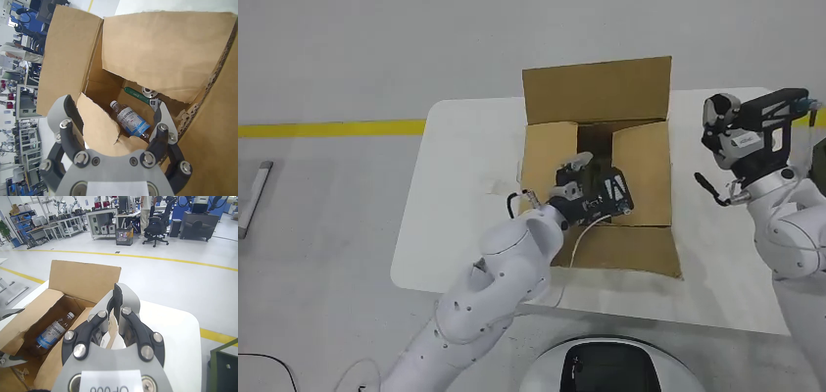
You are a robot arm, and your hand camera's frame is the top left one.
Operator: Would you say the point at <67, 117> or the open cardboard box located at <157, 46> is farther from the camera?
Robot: open cardboard box located at <157, 46>
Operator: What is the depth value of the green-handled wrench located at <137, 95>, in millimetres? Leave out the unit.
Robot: 306
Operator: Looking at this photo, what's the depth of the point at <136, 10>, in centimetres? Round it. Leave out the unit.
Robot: 32
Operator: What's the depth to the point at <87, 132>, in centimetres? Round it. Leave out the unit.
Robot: 23
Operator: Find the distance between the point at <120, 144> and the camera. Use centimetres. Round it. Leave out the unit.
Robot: 17
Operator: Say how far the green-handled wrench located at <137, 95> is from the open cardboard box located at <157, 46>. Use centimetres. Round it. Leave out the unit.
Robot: 18
